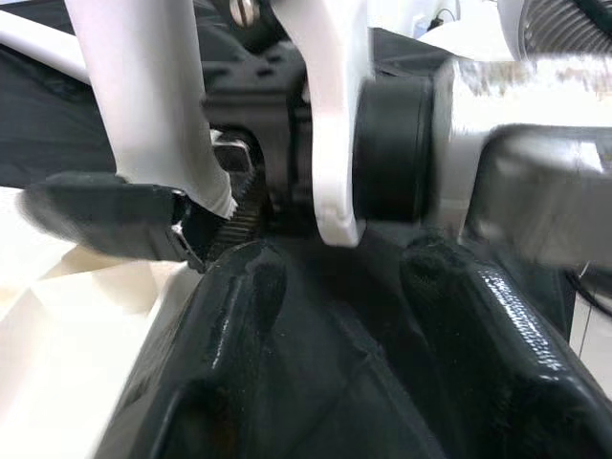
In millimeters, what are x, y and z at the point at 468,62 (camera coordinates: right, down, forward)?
(38, -39, 92)

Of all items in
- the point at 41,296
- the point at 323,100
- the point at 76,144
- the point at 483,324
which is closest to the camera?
the point at 483,324

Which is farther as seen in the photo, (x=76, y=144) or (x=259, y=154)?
(x=76, y=144)

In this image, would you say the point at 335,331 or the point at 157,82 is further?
the point at 335,331

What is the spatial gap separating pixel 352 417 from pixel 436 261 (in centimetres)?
8.7

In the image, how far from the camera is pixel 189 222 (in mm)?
106

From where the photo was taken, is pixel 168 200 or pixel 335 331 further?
pixel 335 331

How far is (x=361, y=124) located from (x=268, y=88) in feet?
0.087

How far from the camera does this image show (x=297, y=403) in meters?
0.148

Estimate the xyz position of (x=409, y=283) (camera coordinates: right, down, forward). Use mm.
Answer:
(27, 15, 103)

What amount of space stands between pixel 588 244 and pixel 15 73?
0.373 meters

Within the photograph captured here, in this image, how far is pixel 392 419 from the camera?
0.478ft

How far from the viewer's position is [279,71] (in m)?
0.107

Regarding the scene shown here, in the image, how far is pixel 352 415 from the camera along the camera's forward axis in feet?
0.480

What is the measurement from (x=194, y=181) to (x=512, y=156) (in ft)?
0.342

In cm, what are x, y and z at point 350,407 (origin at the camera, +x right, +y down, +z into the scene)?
(1.6, 6.9, 14.8)

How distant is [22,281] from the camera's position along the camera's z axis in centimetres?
15.2

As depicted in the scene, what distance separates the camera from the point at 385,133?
0.097 metres

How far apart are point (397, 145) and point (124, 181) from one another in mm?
77

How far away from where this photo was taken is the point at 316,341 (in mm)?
166

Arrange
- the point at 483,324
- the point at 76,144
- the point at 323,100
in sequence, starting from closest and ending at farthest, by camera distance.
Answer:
the point at 483,324 → the point at 323,100 → the point at 76,144

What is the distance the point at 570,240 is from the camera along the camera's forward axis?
3.16 inches

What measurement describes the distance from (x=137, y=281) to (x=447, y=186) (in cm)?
12.0
